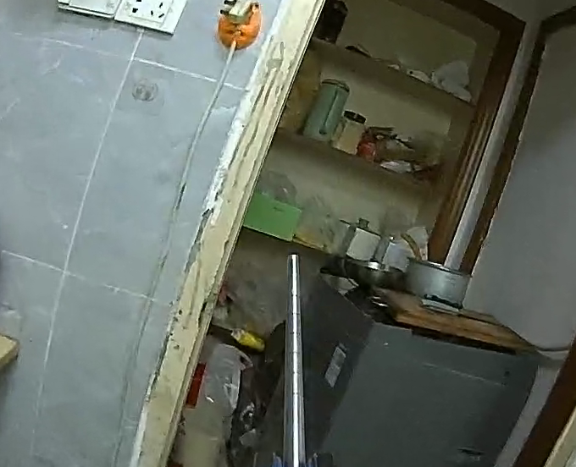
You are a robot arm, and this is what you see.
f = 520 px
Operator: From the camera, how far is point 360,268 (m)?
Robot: 1.453 meters.
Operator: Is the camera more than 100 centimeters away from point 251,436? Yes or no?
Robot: Yes.
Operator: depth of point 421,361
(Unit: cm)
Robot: 109.2 centimeters.
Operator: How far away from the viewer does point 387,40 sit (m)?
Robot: 1.989 meters.
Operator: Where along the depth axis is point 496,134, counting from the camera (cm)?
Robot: 187.6 centimeters.
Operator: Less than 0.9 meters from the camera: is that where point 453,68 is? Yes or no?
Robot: No.
